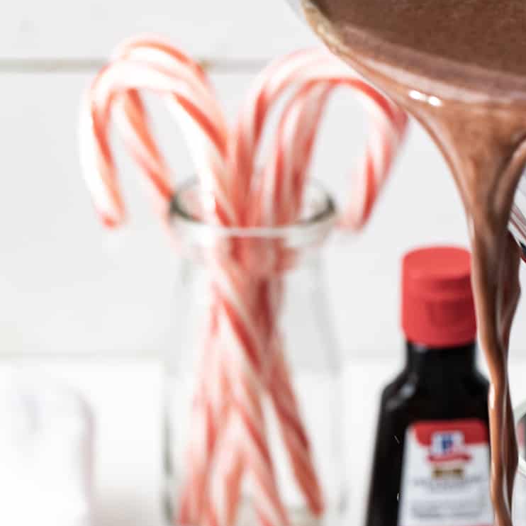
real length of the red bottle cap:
2.8 centimeters
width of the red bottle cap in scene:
1.9 centimeters
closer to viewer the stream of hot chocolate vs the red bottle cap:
The stream of hot chocolate
